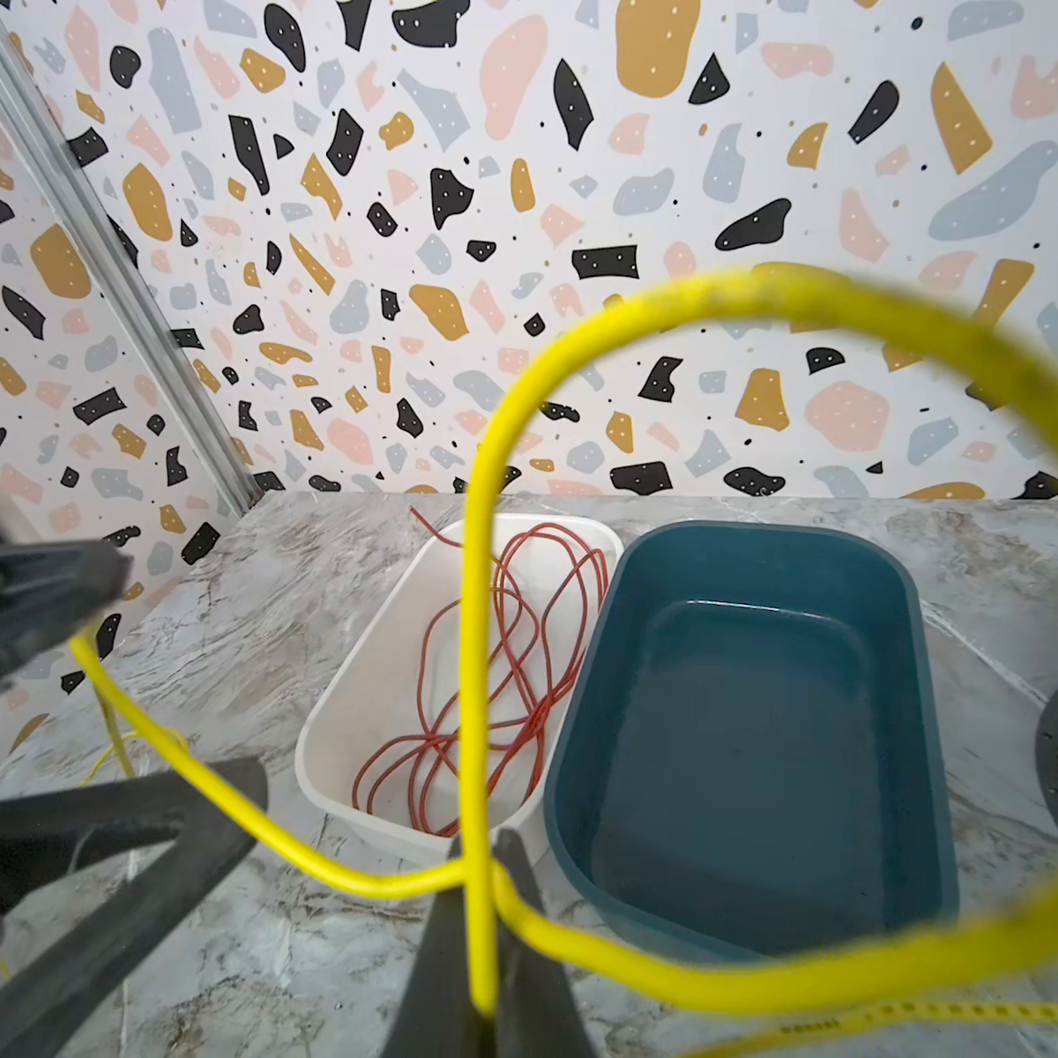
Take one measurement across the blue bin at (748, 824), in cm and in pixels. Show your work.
True span ≈ 17.6 cm
Opposite edges: (551, 761), (933, 712)
Span in pixels = √((933 - 551)² + (761 - 712)²) = 385 px
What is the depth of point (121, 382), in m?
0.674
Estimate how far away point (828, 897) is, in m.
0.280
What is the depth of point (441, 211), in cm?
49.8
